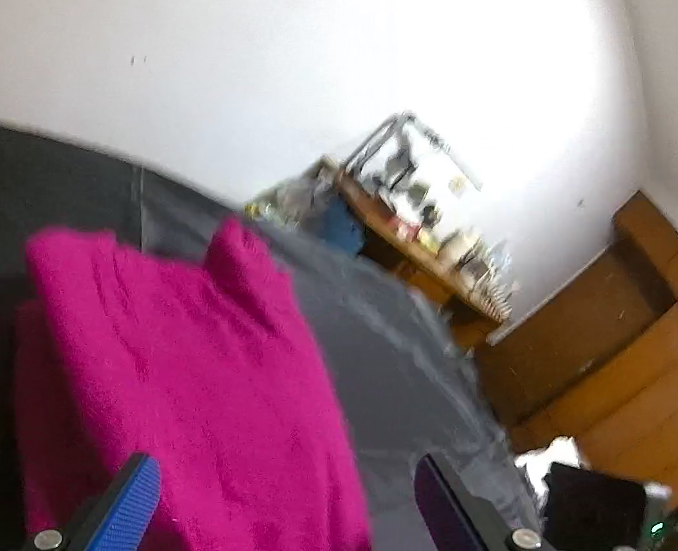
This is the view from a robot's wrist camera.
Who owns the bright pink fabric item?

Can't tell from the photo

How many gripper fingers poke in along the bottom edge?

Two

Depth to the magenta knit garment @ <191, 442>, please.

approximately 15.4 centimetres

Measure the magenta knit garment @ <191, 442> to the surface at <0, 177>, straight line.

approximately 27.1 centimetres

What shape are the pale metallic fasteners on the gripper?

Round

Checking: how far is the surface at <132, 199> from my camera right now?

approximately 33.4 centimetres

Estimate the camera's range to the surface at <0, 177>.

approximately 22.8 centimetres

